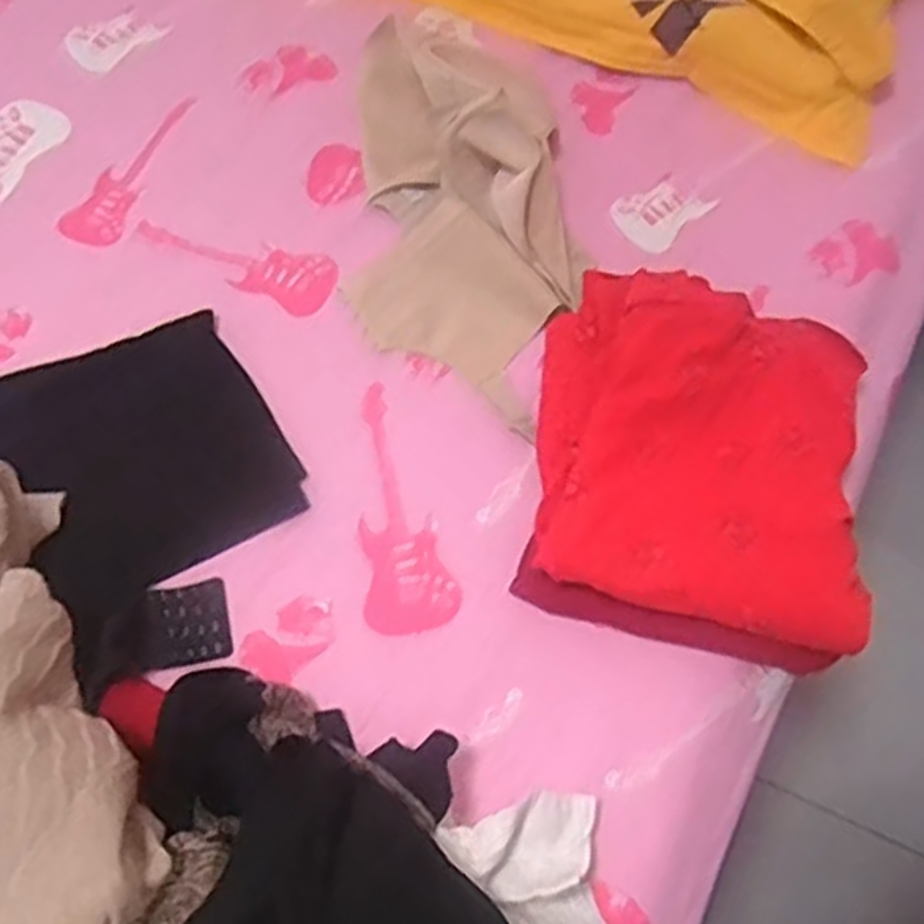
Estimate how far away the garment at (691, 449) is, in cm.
79.6
